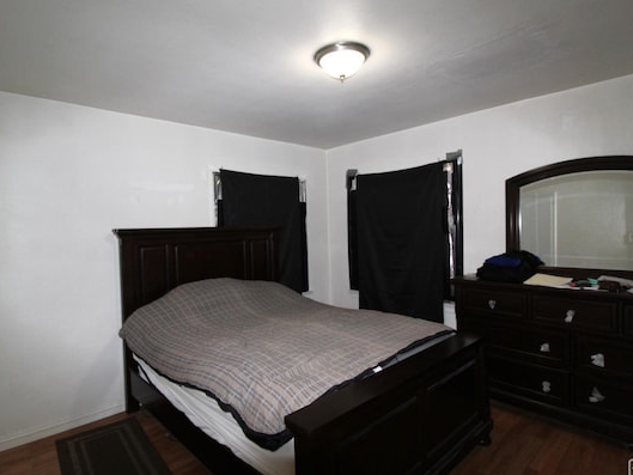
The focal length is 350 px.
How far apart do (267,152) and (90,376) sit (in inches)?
102

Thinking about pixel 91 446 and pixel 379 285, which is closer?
pixel 91 446

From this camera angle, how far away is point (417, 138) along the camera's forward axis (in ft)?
11.6

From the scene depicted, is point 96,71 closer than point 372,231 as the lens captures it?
Yes

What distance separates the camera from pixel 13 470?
198 cm

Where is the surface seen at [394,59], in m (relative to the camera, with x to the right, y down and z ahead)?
(0.44, -1.03, 2.07)

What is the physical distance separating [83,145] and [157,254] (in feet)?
3.19

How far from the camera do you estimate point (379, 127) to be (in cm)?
348

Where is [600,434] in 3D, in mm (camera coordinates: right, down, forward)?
(1794, 1258, 2367)

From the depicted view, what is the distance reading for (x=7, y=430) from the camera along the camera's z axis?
219cm

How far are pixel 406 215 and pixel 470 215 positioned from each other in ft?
1.93

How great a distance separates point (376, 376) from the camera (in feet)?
5.20

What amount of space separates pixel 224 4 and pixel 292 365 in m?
1.60

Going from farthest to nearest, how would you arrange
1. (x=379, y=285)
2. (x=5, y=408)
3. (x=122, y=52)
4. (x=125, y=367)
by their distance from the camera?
1. (x=379, y=285)
2. (x=125, y=367)
3. (x=5, y=408)
4. (x=122, y=52)

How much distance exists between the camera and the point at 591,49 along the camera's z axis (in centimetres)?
209

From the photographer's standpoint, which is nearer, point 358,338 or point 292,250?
point 358,338

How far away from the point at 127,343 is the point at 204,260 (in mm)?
884

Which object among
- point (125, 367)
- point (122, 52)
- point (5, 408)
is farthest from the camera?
point (125, 367)

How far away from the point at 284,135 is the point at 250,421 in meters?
2.89

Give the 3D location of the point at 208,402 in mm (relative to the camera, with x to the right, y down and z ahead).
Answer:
(-518, 790, 1642)

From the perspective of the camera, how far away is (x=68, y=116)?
2.45 m

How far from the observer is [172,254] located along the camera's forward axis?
283 centimetres

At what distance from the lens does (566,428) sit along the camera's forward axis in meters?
2.45
